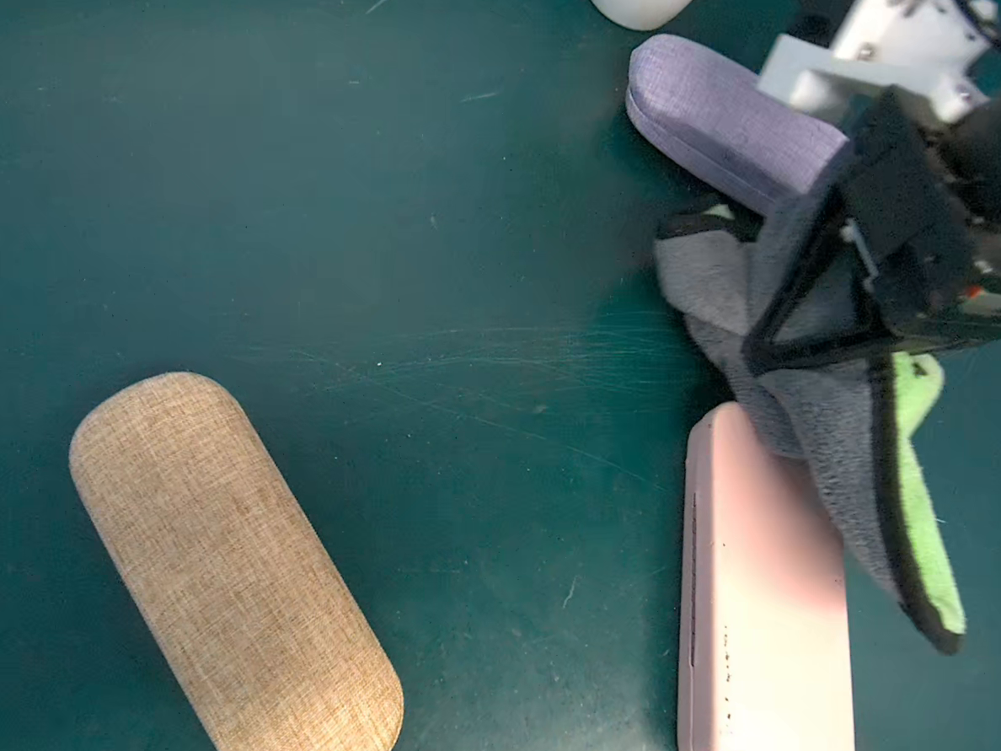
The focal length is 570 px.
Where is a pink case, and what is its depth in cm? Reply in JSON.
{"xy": [767, 685], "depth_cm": 23.6}
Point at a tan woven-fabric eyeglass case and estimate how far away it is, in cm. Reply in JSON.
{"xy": [249, 611], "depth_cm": 19.6}
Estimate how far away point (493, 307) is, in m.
0.283
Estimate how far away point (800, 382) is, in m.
0.229
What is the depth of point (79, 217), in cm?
25.1
